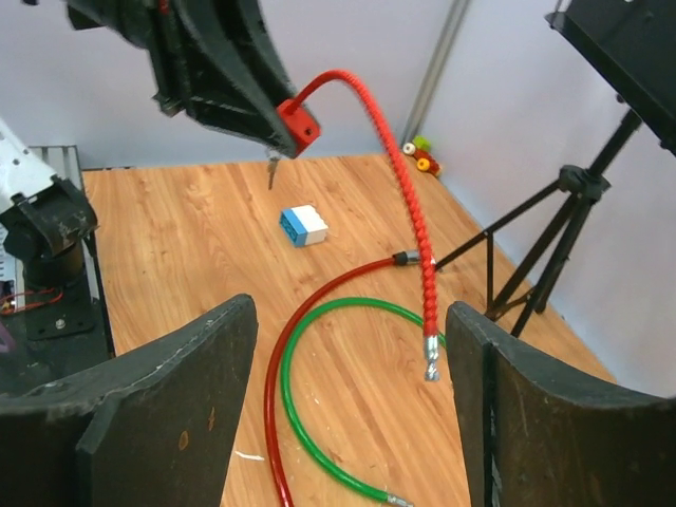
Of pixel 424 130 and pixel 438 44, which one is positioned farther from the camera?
pixel 424 130

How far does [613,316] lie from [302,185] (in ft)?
2.00

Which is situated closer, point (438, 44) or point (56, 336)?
point (56, 336)

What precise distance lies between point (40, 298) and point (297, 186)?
18.32 inches

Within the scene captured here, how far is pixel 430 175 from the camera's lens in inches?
41.04

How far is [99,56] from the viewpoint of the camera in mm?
738

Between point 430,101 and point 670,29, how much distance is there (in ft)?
2.22

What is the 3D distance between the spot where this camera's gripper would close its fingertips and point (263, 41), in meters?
0.23

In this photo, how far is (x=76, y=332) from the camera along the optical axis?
57.3 centimetres

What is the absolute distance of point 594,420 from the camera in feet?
0.16

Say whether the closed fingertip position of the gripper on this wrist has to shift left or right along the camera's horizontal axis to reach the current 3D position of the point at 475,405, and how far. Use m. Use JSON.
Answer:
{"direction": "right", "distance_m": 0.028}

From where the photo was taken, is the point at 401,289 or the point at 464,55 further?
the point at 464,55

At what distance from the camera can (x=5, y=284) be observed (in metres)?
0.60

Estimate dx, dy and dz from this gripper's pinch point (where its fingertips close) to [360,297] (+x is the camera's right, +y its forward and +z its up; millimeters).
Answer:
(34, 572, -52)

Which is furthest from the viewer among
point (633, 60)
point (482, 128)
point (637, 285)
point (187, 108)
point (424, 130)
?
point (424, 130)

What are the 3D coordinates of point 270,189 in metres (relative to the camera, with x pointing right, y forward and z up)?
(-0.125, 0.867, 0.121)

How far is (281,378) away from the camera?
59.1 centimetres

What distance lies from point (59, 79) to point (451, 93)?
74.6 centimetres

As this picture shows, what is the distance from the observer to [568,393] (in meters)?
0.07

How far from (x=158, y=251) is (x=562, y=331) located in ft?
2.26

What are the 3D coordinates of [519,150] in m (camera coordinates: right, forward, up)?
(0.354, 0.858, 0.200)

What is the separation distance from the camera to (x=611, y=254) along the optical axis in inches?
28.53

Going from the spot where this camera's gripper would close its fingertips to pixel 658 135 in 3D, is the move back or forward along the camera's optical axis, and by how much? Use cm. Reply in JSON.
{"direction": "forward", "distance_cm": 21.5}

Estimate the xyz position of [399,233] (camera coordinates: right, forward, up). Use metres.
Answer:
(0.120, 0.866, 0.037)

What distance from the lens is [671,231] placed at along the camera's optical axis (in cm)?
64.0

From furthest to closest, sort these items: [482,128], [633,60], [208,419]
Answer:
1. [482,128]
2. [633,60]
3. [208,419]
